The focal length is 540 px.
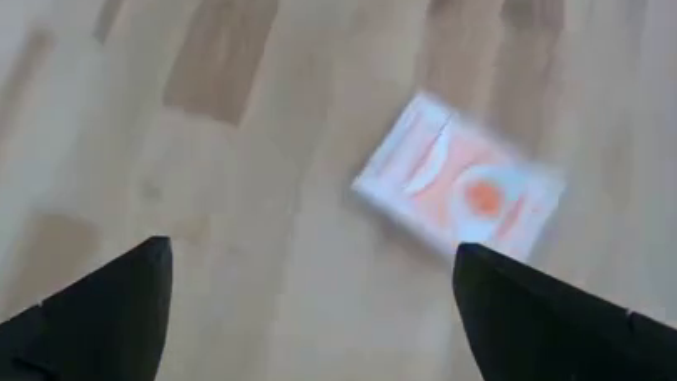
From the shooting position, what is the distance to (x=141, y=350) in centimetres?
8.4

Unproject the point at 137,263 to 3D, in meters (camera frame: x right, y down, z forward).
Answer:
(-0.034, 0.012, 0.088)

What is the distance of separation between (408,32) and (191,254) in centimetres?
18.2

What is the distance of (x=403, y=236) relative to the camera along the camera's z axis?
0.973ft

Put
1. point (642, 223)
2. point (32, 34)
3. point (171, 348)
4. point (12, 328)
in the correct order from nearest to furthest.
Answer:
point (12, 328) → point (171, 348) → point (32, 34) → point (642, 223)

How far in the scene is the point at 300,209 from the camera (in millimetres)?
291

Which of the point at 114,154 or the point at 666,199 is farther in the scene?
the point at 666,199

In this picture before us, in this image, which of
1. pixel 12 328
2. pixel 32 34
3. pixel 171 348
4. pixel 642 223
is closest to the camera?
pixel 12 328

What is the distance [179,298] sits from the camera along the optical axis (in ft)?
0.884

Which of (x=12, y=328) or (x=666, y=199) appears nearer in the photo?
(x=12, y=328)

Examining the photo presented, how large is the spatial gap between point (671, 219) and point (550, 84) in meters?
0.097

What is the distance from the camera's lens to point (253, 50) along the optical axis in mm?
311

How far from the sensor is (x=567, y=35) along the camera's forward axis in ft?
1.131

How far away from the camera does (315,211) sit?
0.959 feet

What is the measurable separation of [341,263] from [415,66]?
124mm

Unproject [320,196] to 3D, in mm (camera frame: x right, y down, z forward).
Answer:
(-11, 3, 295)

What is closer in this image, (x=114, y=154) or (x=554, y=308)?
(x=554, y=308)

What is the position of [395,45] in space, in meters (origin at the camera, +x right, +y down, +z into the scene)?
(0.033, -0.086, 0.326)

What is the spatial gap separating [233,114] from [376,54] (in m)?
0.092

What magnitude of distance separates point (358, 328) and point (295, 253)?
1.94 inches

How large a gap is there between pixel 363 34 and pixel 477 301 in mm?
250

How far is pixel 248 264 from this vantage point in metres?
0.279

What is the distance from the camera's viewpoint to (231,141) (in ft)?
0.967
